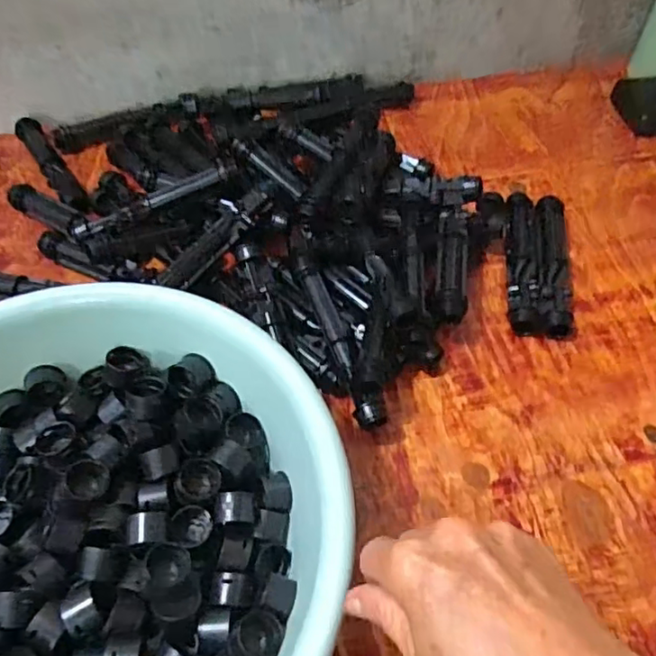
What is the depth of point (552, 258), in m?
0.511
